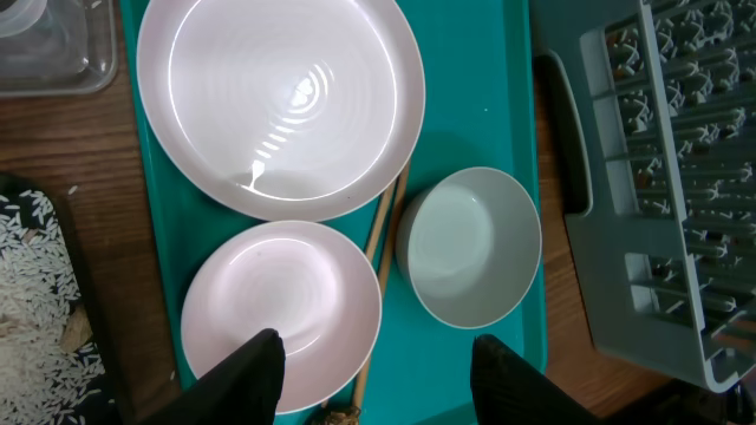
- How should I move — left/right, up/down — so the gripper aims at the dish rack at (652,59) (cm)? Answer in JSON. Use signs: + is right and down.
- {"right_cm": 19.2, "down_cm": -5.2}
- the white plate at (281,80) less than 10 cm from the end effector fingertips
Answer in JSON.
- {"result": false}
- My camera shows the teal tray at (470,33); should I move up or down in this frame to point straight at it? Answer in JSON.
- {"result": "up"}
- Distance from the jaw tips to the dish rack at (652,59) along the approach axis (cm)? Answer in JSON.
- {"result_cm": 21.6}
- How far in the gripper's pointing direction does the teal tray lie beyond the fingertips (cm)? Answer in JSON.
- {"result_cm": 28.4}
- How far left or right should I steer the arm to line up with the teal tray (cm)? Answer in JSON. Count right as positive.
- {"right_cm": 7.7}
